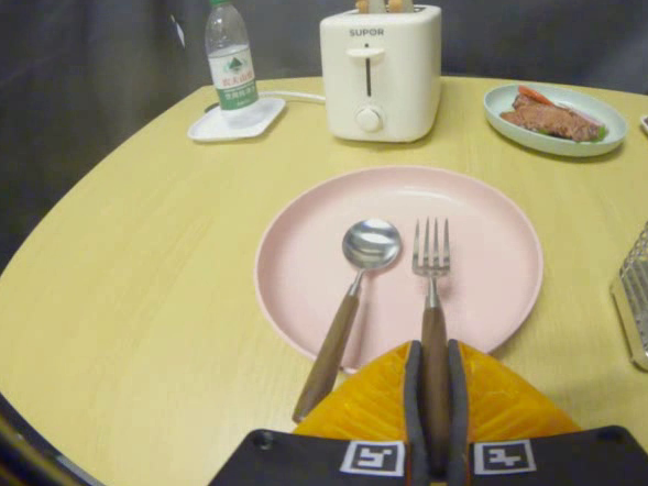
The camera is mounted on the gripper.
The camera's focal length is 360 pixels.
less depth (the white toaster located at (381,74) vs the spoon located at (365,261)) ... the spoon
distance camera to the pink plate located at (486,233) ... 27 centimetres
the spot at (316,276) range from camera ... 27 centimetres
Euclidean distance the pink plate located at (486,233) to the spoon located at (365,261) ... 10 centimetres
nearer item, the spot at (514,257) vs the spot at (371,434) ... the spot at (371,434)
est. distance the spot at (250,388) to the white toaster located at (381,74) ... 34 centimetres
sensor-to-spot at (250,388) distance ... 22 centimetres
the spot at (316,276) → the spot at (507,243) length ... 15 centimetres
